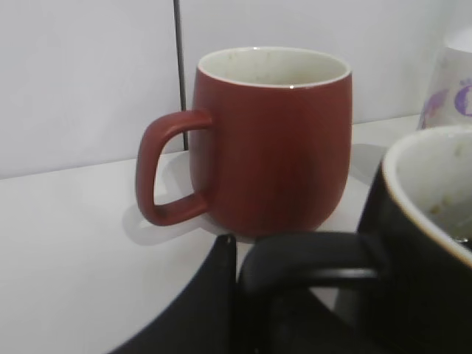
Grasp planning: width of the cup at 268,122? Give it in millimeters. Roughly is fine. Just the number.
Answer: 101
Let me know the depth of the cup at 268,122. Give it in millimeters. Roughly is fine. Just the number.
Answer: 158
